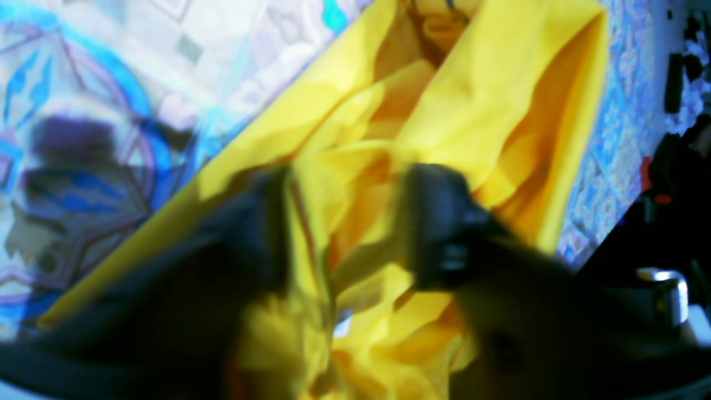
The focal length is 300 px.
Question: Depth reading at point 379,125 (inches)? Tell me briefly.
Answer: Estimated at 5.2 in.

Question: Guess how far point 101,223 is from the lens. (in inches) Tell me briefly.
Answer: 3.7 in or so.

Question: Point 196,183 is how far from the camera (inches)? Tell me briefly.
Answer: Looks like 4.1 in.

Question: In this image, which is closer: point 150,117 or point 370,36? Tell me briefly.
Answer: Point 150,117 is closer to the camera.

Question: For this image, determine the depth of point 167,220. (in inches) Tell me briefly.
Answer: About 4.0 in from the camera.

Question: Say the depth of point 33,134. (in inches) Tell me briefly.
Answer: The depth is 3.2 in.

Question: How far is point 379,125 away from point 167,220 (inches)? Tell me briefly.
Answer: Estimated: 3.5 in.

Question: How far from point 101,223 is point 196,183 (inches)? Tell me briefly.
Answer: Estimated: 1.2 in.

